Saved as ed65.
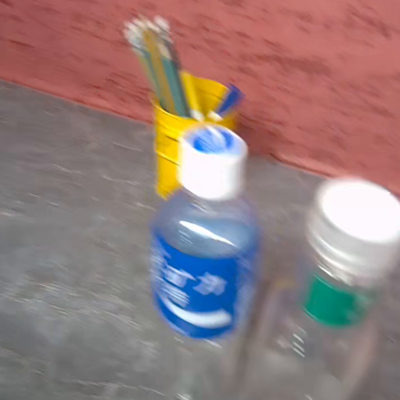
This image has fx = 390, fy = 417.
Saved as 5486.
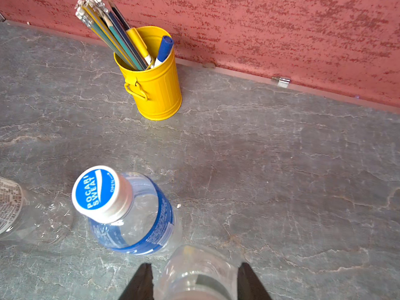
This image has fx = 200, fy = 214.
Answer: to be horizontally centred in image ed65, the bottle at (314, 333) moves left.
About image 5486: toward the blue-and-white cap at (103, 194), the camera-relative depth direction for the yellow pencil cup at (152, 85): closer
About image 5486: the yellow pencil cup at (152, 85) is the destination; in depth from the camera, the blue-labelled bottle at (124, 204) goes farther
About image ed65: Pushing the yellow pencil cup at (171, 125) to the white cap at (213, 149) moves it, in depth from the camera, closer
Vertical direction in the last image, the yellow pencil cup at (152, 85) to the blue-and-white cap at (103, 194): down.
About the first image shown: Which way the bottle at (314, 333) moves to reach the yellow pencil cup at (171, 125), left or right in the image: left.
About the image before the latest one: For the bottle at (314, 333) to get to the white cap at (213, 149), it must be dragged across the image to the left.
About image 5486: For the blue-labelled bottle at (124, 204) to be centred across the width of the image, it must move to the right.
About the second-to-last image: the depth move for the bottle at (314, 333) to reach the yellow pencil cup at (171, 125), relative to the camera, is farther
